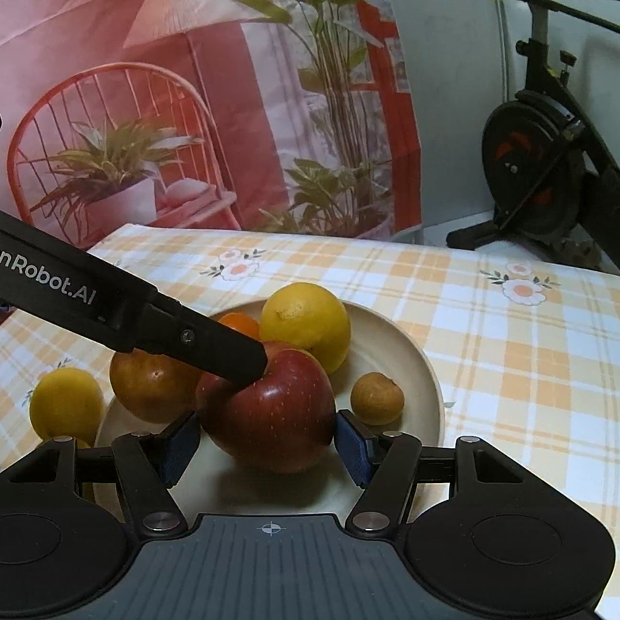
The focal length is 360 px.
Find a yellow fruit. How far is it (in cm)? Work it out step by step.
Position in the image: (305, 315)
Edges: (267, 300), (350, 342)
Size in pixels = sqrt((350 - 267)^2 + (342 - 300)^2) = 93 px
True size ≈ 5.3 cm
Depth = focal length * true size / size in pixels = 360 * 5.3 / 93 = 20.5 cm
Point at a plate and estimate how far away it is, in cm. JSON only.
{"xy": [215, 485], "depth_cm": 18.2}
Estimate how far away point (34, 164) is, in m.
0.50
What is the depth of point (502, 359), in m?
0.19
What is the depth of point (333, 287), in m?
0.30
